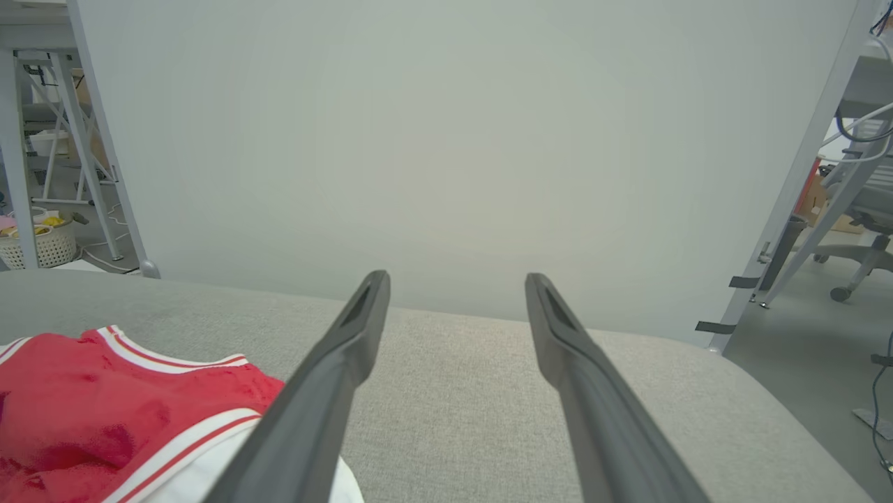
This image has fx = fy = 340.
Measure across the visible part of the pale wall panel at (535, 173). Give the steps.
Physical size ≈ 114.4 cm
Edges: (123, 173), (787, 173)
Apparent size = 787 - 123 = 664 px
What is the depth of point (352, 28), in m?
0.487
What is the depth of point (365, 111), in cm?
53.3
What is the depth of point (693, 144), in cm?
47.6
